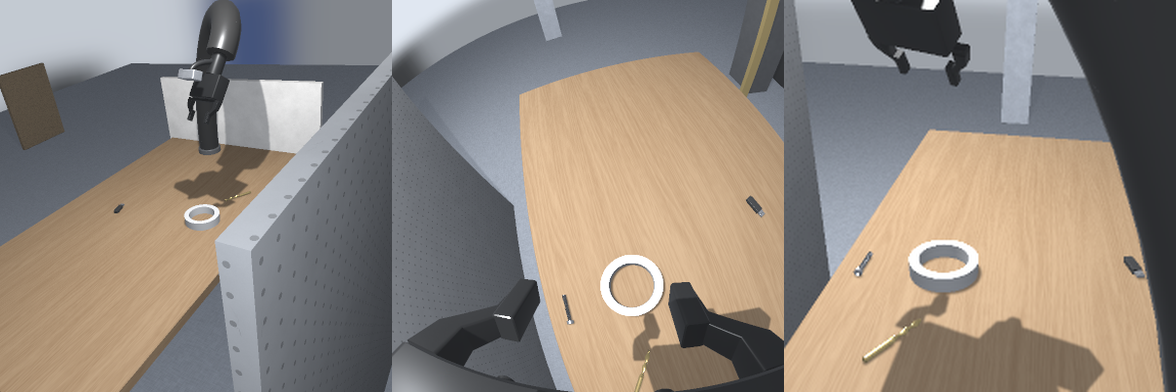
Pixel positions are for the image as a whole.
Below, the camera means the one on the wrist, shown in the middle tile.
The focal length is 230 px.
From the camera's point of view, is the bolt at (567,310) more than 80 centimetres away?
Nope
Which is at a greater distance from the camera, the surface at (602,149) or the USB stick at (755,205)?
The surface at (602,149)
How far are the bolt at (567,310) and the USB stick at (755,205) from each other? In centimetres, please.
41.6 centimetres
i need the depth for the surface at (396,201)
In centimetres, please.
45.2 centimetres
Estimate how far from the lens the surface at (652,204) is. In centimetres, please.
42.7 centimetres
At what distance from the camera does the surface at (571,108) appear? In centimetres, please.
60.1 centimetres
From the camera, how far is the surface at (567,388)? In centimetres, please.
79.0 centimetres
